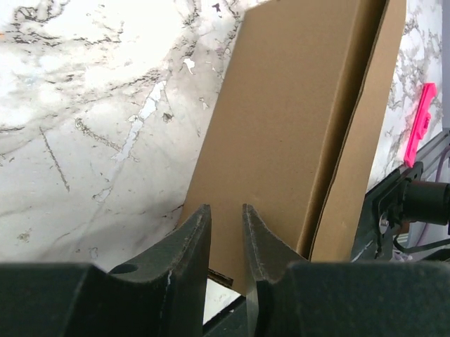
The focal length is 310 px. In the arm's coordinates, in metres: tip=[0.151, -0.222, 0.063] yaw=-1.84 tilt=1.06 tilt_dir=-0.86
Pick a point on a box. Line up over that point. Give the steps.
Box: pixel (285, 161)
Spot straight below the gripper: (167, 198)
Offset right in the picture ≈ 0.027 m
Offset up in the picture ≈ 0.024 m
Picture right, in the arm's axes = (cos(yaw), sin(yaw)) = (cos(-1.84), sin(-1.84)) = (-0.266, -0.964)
Picture up, in the arm's axes = (-sin(yaw), cos(yaw)) = (0.964, -0.266)
Move = offset right * picture right + offset up * picture up = 0.027 * (-0.266, -0.964) + 0.024 * (0.964, -0.266) = (0.016, -0.032) m
Target = tip + move = (0.151, -0.222) + (0.016, -0.032) = (0.167, -0.254) m
Distance to move = sqrt(0.016^2 + (-0.032)^2) = 0.036 m
Lined up to begin with (within 0.02 m)? 0.036 >= 0.02, so no
